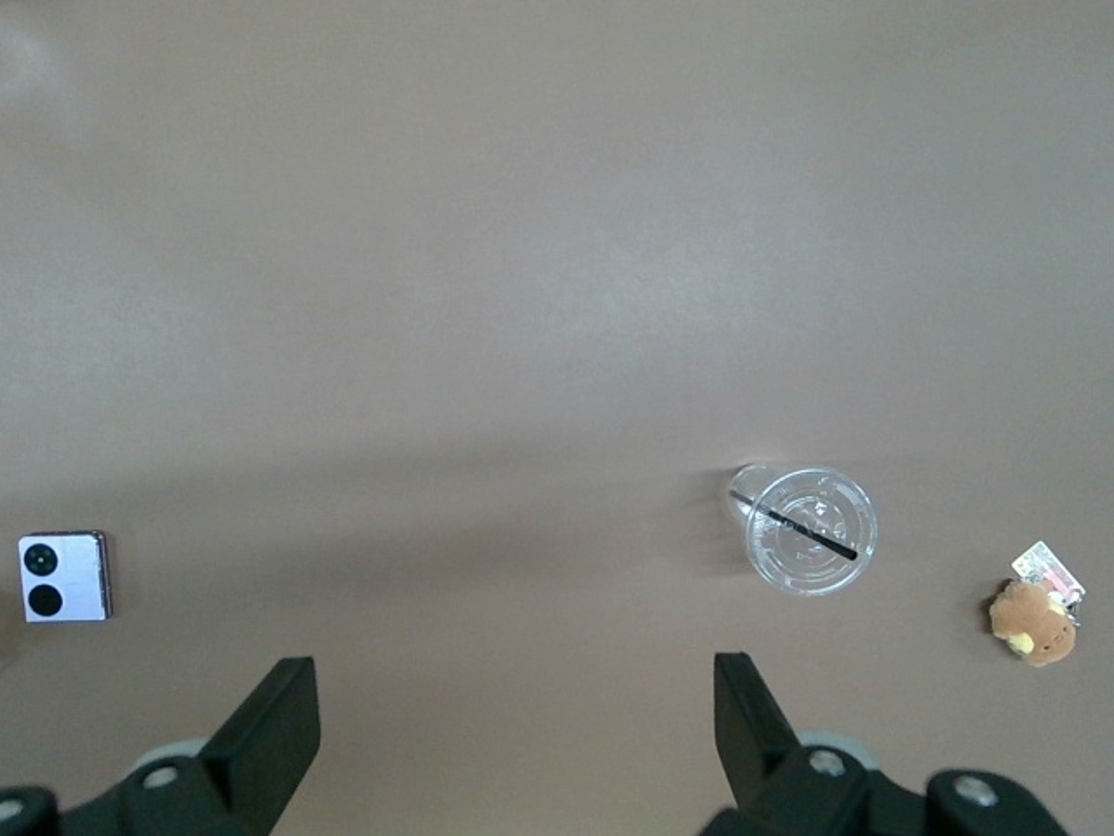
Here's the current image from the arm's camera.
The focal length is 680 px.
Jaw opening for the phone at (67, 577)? 7.8 centimeters.
